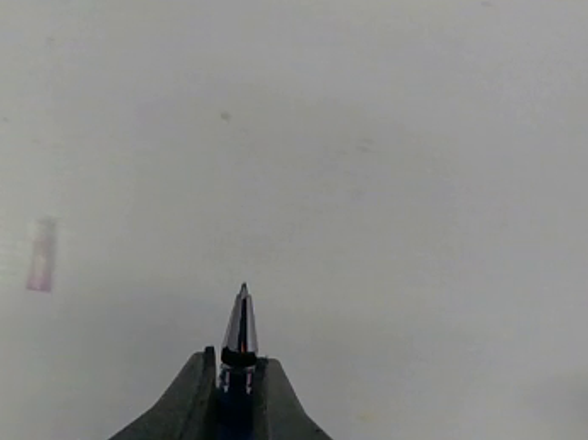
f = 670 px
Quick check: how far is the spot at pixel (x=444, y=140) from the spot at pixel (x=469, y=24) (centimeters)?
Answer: 7.4
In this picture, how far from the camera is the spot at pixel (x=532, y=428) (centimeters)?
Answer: 41.2
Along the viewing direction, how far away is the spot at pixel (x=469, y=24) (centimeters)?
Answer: 42.0
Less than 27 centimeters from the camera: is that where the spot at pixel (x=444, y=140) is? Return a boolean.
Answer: False
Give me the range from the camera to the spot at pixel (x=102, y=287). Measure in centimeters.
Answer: 31.8
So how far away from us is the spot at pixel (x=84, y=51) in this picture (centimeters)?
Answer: 32.6
